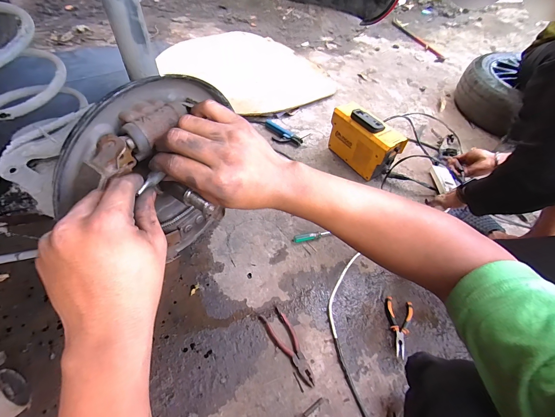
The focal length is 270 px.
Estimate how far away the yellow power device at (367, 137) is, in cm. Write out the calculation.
Edge pixels: (332, 114), (393, 160)
Real span across the line of sight ≈ 30.1 cm
Span in pixels = √((393 − 332)² + (160 − 114)²) = 76 px
Distance = focal length × real span ÷ span in pixels = 270 × 30.1 ÷ 76 = 106.9 cm
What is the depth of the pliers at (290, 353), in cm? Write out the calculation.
Edge pixels: (265, 317), (306, 384)
Real span across the line of sight ≈ 19.4 cm
Span in pixels = √((306 − 265)² + (384 − 317)²) = 79 px
Distance = focal length × real span ÷ span in pixels = 270 × 19.4 ÷ 79 = 66.3 cm
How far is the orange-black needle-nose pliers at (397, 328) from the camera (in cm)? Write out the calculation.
Edge pixels: (388, 296), (402, 361)
Real span across the line of sight ≈ 17.2 cm
Span in pixels = √((402 − 388)² + (361 − 296)²) = 66 px
Distance = focal length × real span ÷ span in pixels = 270 × 17.2 ÷ 66 = 70.4 cm
